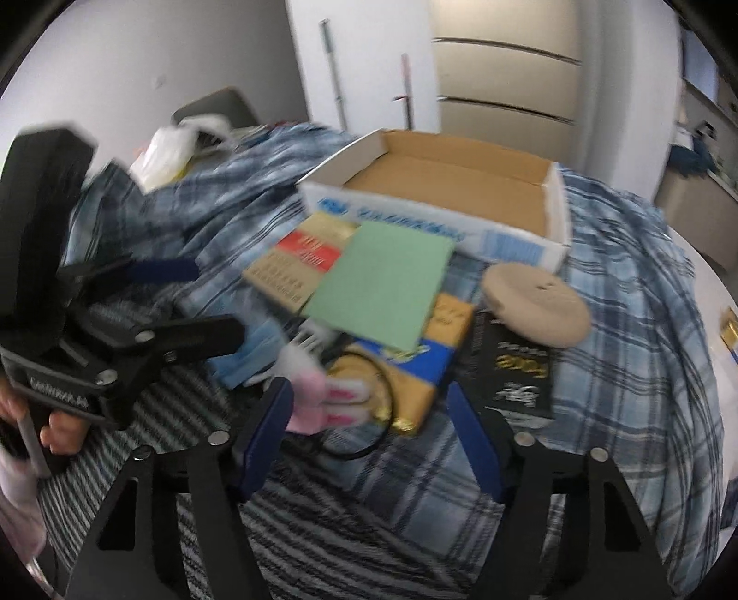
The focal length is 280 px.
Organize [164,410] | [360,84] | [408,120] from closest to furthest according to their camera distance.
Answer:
[164,410], [408,120], [360,84]

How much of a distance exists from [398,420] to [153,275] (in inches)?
7.14

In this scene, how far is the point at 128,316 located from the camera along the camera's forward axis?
0.166 m

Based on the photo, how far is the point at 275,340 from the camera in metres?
0.136

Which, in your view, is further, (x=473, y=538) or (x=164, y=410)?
(x=164, y=410)

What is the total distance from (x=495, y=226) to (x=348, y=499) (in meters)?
0.194

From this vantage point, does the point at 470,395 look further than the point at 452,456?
No

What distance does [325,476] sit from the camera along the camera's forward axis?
122 mm

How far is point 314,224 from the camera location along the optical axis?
220mm

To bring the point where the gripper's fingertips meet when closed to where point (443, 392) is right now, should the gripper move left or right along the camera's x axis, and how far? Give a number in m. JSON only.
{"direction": "right", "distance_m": 0.041}

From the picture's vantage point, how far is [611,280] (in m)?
0.184

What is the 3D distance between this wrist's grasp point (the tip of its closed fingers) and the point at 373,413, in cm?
1.5

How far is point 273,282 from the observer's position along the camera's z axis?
18.6 centimetres

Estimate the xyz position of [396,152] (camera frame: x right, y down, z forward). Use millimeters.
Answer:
(40, -218, 353)

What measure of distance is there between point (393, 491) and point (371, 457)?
22 millimetres

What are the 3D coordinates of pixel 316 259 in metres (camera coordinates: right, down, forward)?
(-0.036, -0.035, 0.198)

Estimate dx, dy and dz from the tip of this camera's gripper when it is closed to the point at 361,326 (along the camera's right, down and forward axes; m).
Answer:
(-0.005, -0.026, 0.030)

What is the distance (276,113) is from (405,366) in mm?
3557

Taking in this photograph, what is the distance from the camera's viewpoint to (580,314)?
0.139 meters

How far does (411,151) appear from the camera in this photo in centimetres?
34.3

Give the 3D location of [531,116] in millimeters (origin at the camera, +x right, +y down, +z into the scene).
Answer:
(581, -682, 709)

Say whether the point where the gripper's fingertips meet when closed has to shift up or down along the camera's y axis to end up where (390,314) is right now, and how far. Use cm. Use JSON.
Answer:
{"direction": "up", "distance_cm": 3.3}

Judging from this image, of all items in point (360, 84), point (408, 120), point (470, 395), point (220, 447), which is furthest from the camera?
point (360, 84)

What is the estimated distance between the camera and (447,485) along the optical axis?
0.119 m

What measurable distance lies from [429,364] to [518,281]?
0.079 m

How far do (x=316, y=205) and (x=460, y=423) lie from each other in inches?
9.00

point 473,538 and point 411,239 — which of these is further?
point 411,239
